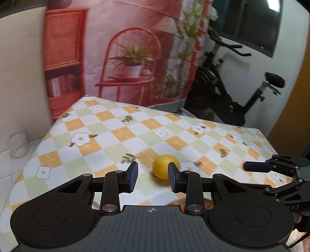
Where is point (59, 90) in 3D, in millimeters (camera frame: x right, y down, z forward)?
(-477, -209, 614)

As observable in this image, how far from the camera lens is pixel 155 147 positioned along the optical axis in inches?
15.24

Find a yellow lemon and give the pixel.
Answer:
(164,169)

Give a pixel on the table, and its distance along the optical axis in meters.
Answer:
(120, 136), 0.398 meters

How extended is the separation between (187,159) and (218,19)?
188.0 centimetres

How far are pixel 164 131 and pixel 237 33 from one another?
64.38 inches

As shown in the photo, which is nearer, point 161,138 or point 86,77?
point 161,138

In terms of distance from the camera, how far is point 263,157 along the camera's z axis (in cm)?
43.0

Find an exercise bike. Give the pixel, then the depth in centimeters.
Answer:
(230, 110), 116.4 centimeters

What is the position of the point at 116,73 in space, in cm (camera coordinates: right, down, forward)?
(-21.4, -34.6, 80.3)

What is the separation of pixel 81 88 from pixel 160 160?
643 mm

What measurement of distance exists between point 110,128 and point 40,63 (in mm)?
770

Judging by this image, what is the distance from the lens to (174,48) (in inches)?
37.95

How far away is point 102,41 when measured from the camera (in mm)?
624

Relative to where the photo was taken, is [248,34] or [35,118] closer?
[35,118]

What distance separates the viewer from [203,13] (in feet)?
2.889

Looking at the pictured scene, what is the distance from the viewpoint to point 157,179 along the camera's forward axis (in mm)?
305

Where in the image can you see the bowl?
[175,203]

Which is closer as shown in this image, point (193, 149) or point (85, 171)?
point (85, 171)

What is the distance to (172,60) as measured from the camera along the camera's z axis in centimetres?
102.6

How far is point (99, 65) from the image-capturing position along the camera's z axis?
2.299 feet
